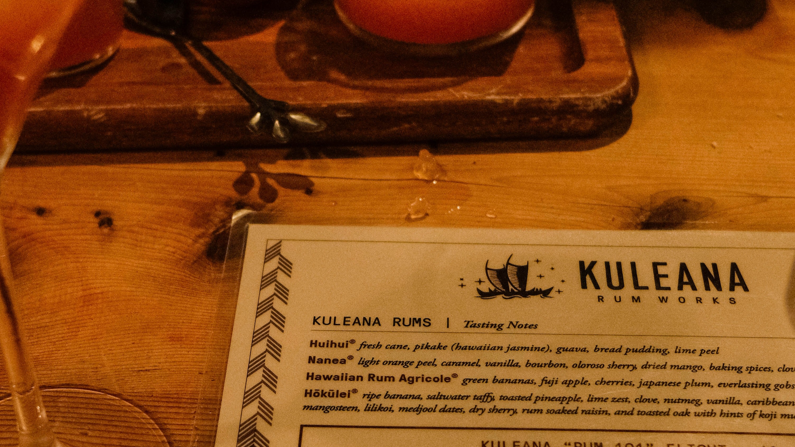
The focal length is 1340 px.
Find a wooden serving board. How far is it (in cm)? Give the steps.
Position in the image: (355, 74)
Edges: (31, 106), (628, 50)
Size in pixels = √((628 − 31)² + (106 − 50)²) = 600 px
Actual size ≈ 19.7 cm
Distance from the camera = focal length × actual size / size in pixels = 1340 × 19.7 / 600 = 44.0 cm
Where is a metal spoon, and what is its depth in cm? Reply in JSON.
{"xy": [171, 25], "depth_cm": 47.1}
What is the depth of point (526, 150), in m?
0.434
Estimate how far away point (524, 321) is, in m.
0.378
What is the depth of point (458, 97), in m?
0.430
